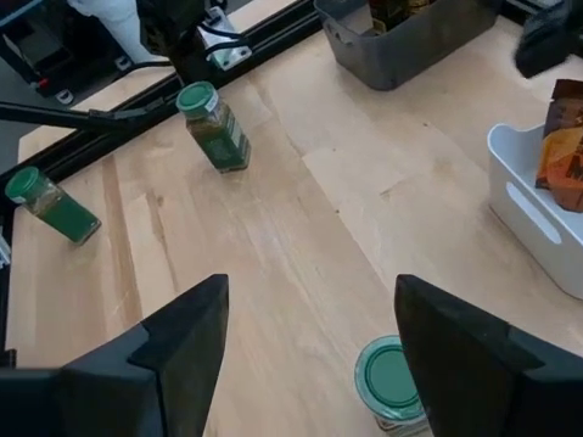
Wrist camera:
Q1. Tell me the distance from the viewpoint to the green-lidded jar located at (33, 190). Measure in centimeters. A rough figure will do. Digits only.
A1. 44

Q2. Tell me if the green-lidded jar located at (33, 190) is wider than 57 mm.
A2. no

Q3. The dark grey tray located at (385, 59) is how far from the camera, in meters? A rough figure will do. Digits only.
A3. 0.43

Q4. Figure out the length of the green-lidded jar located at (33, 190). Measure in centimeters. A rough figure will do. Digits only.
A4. 11

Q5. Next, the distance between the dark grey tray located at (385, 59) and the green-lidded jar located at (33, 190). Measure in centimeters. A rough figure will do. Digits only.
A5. 42

